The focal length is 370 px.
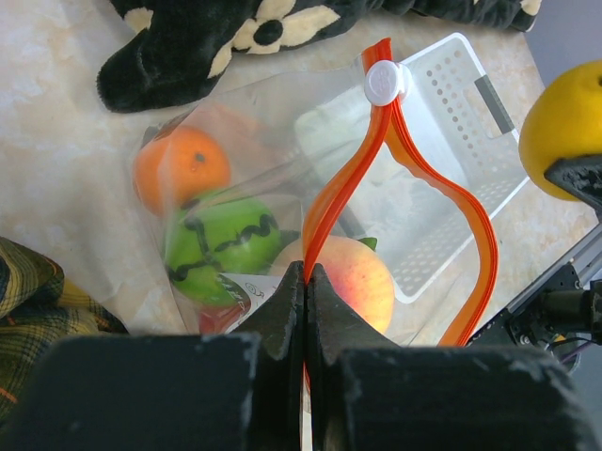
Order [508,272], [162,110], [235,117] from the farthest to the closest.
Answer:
[508,272]
[235,117]
[162,110]

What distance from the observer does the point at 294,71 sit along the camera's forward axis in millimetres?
439

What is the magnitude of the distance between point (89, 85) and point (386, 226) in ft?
1.153

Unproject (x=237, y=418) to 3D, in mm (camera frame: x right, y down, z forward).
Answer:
(-6, 16, 30)

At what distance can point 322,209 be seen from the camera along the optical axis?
133mm

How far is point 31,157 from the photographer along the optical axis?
0.309m

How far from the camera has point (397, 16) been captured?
53.0cm

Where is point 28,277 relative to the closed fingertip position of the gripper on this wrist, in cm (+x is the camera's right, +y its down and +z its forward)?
(-15.9, 1.0, 5.8)

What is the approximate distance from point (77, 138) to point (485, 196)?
0.479 meters

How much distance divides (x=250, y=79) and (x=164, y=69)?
130 mm

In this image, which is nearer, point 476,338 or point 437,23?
point 476,338

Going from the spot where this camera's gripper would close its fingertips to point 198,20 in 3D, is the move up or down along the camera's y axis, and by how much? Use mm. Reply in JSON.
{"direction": "up", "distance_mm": 175}

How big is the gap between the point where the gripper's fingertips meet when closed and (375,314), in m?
0.083

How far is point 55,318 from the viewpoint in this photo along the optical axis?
0.237 metres

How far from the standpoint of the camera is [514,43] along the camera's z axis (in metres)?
0.654

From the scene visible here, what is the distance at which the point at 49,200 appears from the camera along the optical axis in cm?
31.0

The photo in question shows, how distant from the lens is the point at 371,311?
211 millimetres

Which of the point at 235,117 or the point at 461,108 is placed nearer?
the point at 235,117

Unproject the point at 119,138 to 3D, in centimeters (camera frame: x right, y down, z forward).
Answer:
(-17.4, -8.2, 34.2)

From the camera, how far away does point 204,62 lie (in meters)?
0.313

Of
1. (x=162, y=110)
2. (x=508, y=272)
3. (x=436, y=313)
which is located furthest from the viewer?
(x=508, y=272)

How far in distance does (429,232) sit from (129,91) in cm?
37.2

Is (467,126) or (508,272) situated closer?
(467,126)

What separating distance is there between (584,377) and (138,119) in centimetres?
74.8

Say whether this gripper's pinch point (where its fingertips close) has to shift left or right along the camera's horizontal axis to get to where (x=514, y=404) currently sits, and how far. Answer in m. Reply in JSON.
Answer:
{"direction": "right", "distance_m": 0.016}

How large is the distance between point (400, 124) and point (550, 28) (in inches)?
29.34

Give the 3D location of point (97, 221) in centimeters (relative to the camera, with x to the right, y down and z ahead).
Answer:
(-18.5, -0.4, 32.4)
